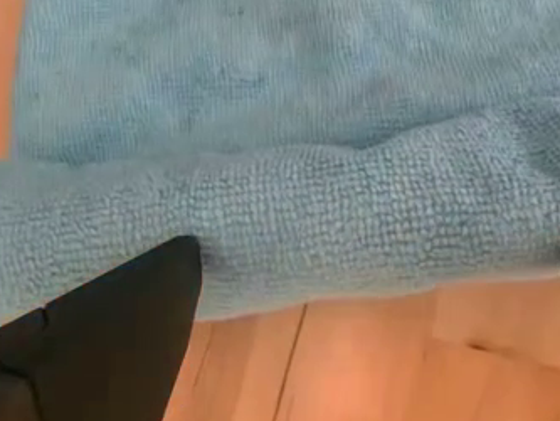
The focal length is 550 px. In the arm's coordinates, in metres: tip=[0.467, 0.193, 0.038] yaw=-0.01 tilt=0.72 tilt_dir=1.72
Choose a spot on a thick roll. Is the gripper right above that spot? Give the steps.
Thick roll: pixel (352, 209)
Spot straight below the gripper: (404, 263)
Gap right in the image ≈ -0.009 m
Gap up in the image ≈ 0.011 m
Image right, in the arm's axes = (cos(yaw), sin(yaw)) = (cos(-0.01), sin(-0.01)) = (1.000, -0.010)
Image up, in the arm's axes = (-sin(yaw), cos(yaw)) = (0.010, 1.000)
Move = gap right * image right + gap up * image up = -0.009 * (1.000, -0.010) + 0.011 * (0.010, 1.000) = (-0.009, 0.011) m
New position = tip + move = (0.467, 0.193) + (-0.009, 0.011) = (0.458, 0.204) m
Distance to move = sqrt((-0.009)^2 + 0.011^2) = 0.014 m
Lined up (within 0.02 m)? 0.014 < 0.02, so yes
